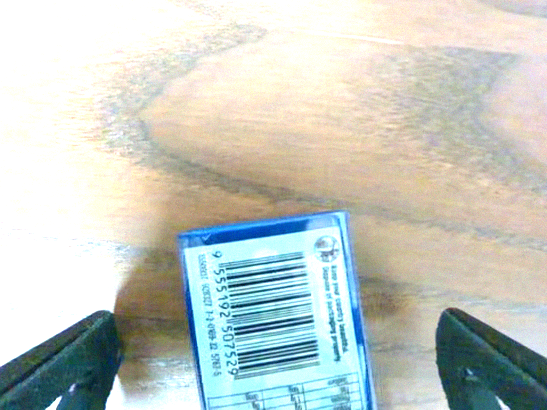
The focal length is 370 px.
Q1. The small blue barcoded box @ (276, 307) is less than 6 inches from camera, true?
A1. Yes.

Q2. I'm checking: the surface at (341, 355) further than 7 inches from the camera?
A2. No.

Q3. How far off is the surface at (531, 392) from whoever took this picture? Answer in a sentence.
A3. I'd estimate 2.5 inches.

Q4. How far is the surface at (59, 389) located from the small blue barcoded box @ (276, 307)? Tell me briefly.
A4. About 1.8 inches, straight-line.

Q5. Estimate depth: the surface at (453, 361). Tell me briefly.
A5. Roughly 3.4 inches from the viewpoint.

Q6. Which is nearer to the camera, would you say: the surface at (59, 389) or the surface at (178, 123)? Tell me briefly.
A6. The surface at (59, 389), it seems.

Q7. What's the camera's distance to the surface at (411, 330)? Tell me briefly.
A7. 4.2 inches.

